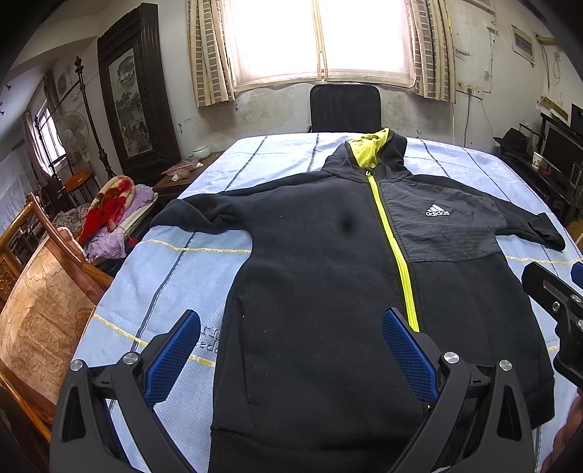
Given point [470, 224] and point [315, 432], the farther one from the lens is point [470, 224].
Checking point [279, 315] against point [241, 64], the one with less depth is point [279, 315].
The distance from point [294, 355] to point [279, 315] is 4.3 cm.
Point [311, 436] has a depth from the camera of 12.0 cm.
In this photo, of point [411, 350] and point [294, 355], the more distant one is point [294, 355].
